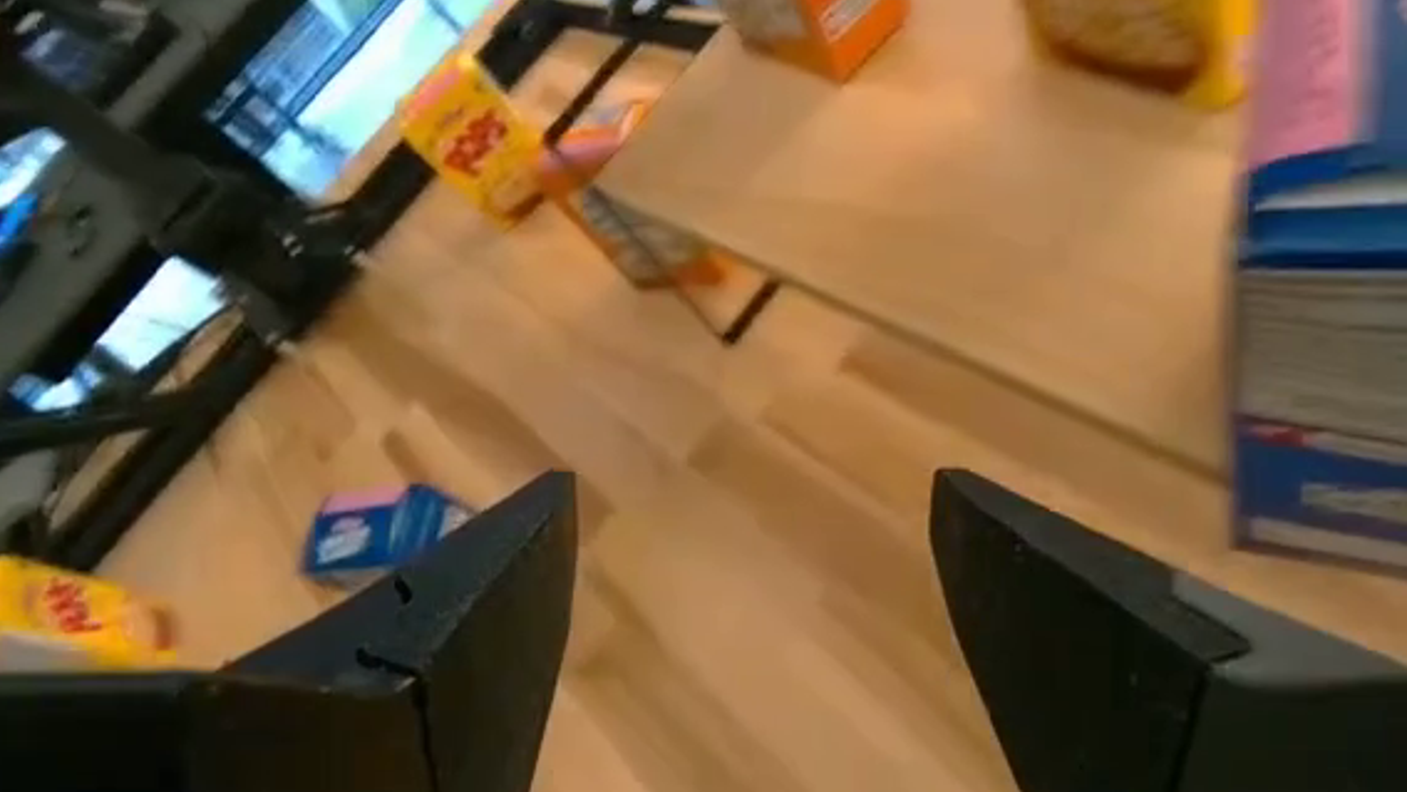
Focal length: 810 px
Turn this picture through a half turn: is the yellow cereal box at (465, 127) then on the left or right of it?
right
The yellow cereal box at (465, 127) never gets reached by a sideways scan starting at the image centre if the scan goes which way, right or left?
right
